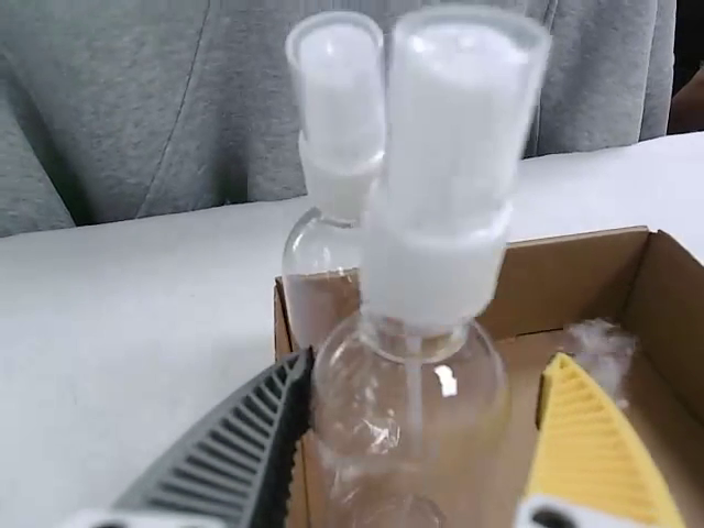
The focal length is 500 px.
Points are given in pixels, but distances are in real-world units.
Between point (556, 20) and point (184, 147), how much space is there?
28.2cm

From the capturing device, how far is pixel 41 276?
0.335 metres

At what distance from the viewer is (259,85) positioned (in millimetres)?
339

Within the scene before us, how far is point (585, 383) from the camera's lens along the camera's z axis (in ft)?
0.352

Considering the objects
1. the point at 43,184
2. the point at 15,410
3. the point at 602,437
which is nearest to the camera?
the point at 602,437

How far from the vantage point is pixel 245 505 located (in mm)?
85

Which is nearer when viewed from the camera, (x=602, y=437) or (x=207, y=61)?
(x=602, y=437)

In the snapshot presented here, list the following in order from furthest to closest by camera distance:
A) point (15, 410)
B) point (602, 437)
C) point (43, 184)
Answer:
point (43, 184), point (15, 410), point (602, 437)

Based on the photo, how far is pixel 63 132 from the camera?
338 mm

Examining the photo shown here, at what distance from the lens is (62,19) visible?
0.950 feet

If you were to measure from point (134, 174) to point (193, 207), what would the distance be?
4.6 centimetres

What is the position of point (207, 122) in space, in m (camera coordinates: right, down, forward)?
(-0.101, -0.102, 0.348)

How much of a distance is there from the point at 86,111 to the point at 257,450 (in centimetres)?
31.1

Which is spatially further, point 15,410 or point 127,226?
point 127,226

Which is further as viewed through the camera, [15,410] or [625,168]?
[625,168]

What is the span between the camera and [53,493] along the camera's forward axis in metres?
0.215

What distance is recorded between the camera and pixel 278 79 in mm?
338

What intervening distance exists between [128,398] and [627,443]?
0.763 ft

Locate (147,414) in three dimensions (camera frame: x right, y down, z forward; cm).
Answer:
(-10.0, 7.1, 24.4)

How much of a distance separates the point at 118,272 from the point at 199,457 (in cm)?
27.3

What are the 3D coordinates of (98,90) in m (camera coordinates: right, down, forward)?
(-0.163, -0.114, 0.320)

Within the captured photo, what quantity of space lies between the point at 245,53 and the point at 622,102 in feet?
0.948

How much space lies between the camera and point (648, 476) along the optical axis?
0.274 ft
